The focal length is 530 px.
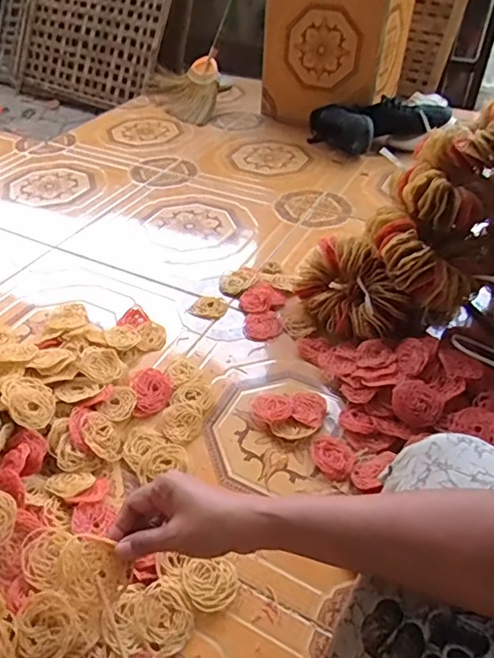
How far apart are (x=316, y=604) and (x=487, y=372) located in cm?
36.1

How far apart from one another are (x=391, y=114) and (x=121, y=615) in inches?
49.22

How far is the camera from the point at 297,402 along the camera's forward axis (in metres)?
0.740

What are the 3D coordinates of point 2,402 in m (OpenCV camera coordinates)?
(-0.313, 0.094, 0.666)

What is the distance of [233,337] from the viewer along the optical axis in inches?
33.80

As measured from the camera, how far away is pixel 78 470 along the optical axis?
0.649m

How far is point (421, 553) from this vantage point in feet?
1.341

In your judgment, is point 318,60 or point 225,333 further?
point 318,60

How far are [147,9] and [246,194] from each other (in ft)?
3.423

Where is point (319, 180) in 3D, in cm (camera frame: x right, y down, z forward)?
(17.0, -35.4, 127.9)

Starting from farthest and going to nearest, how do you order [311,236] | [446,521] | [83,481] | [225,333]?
[311,236] → [225,333] → [83,481] → [446,521]

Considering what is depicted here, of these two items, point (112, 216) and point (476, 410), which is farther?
point (112, 216)

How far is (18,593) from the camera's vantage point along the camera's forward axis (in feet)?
1.689

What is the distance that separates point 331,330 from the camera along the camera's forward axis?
2.784ft

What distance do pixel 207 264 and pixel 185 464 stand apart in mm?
466

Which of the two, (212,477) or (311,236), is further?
(311,236)

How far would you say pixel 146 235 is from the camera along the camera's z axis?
1.098 m

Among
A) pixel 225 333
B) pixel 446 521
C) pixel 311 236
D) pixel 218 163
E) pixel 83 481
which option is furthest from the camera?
pixel 218 163

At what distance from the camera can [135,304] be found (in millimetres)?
927

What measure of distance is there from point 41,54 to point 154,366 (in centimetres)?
180.5

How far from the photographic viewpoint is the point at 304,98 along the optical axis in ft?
4.996

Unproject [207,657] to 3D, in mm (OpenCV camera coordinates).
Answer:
(-38, 312, 520)

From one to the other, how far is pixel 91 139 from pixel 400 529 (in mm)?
1407
